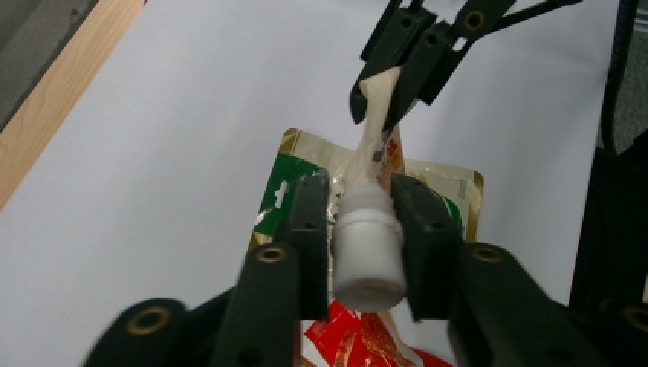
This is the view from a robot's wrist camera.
I'm trying to tell which is farther from the camera, the spot at x=320, y=222 or the spot at x=381, y=344.
Answer: the spot at x=381, y=344
If you measured straight from the spot at x=347, y=64 to the spot at x=602, y=55 with a ruler, what would you get?
Answer: about 24.2 cm
Work out how far the spot at x=605, y=26 is from the camera's viewpoint.
Answer: about 32.1 cm
